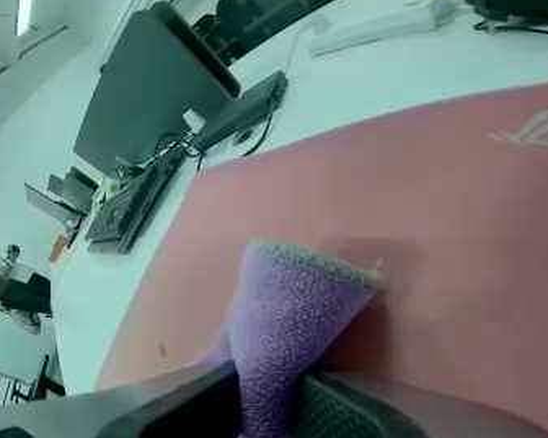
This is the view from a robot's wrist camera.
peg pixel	not visible
point (131,132) distance from lens	61 cm
greater camera distance (point (397,147), the cloth at (299,302))	point (397,147)
distance from camera to point (114,186)	71 cm
